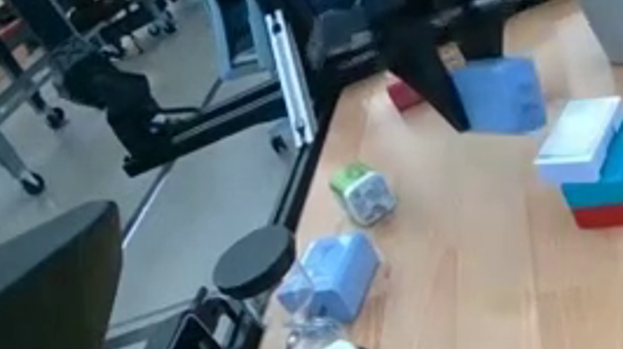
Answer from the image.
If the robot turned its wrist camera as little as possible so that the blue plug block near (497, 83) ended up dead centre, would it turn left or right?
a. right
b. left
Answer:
a
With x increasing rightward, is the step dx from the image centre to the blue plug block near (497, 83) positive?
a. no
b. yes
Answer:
b
